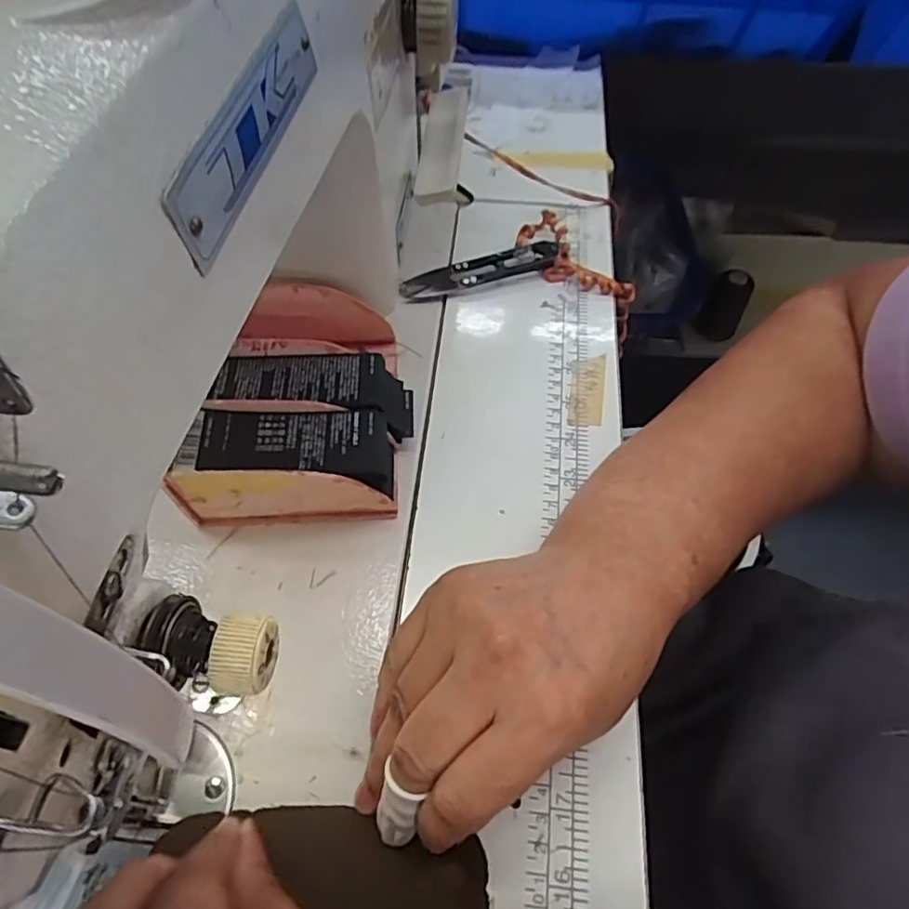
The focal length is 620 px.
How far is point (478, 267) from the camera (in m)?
0.404
